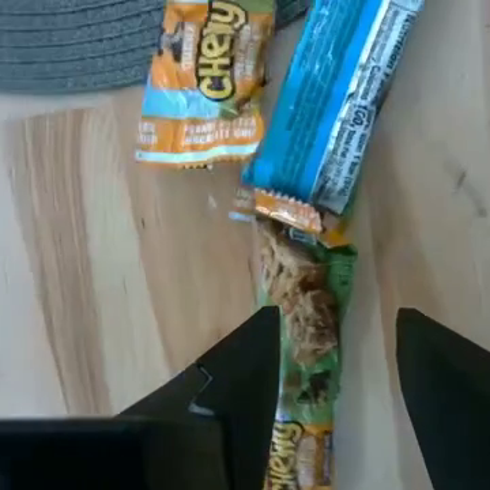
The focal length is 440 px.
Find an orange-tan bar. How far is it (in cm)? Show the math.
Pixel: (199, 75)
Edges: (150, 75), (261, 87)
Size in pixels = √((261 − 150)² + (87 − 75)²) = 112 px
True size ≈ 3.5 cm
Distance from the camera = focal length × true size ÷ size in pixels = 440 × 3.5 ÷ 112 = 13.8 cm
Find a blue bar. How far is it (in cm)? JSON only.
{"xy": [327, 101], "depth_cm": 14.5}
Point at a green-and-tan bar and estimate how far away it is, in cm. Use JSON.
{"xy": [304, 327], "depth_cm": 15.7}
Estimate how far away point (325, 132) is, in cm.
14.7
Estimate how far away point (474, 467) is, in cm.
6.8
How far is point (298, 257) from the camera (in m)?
0.153
